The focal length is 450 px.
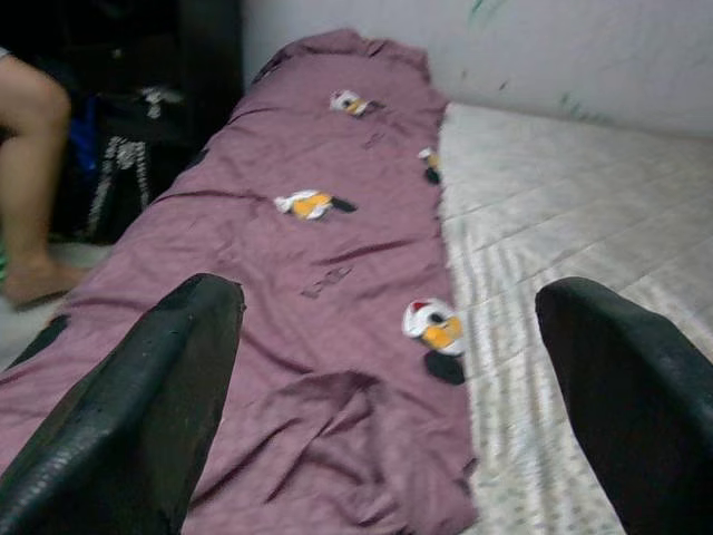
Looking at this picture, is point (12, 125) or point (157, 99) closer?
point (12, 125)

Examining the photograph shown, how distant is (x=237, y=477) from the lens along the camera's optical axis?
36.5 cm

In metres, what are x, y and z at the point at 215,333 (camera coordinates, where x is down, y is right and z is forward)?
(0.013, -0.026, 0.081)

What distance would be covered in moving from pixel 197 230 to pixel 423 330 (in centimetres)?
36.7

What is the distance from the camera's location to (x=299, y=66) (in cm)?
118.7

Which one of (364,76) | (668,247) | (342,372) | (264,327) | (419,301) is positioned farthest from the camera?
(364,76)

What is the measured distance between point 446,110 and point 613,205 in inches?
21.36

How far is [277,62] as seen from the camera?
1.271 m

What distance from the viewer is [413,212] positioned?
77.3 cm

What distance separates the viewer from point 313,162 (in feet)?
2.912

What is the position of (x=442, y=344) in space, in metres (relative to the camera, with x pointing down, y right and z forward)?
(0.098, 0.101, 0.542)

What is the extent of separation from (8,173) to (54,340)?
0.628 meters

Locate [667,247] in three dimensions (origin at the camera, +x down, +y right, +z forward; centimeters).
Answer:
(-2.6, 55.6, 81.4)

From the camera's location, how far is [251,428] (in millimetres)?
382

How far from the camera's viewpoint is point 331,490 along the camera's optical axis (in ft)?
1.240

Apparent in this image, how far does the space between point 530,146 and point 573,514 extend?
909 millimetres

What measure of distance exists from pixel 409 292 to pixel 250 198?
328 mm

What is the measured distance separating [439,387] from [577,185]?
0.694m

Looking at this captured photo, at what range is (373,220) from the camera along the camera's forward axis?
2.427ft

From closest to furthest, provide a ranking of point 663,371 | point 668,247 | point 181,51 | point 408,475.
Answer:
point 663,371, point 408,475, point 668,247, point 181,51

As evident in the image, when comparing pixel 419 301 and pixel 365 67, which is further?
pixel 365 67

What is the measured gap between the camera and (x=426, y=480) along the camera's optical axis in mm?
380

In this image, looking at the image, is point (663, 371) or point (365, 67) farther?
point (365, 67)
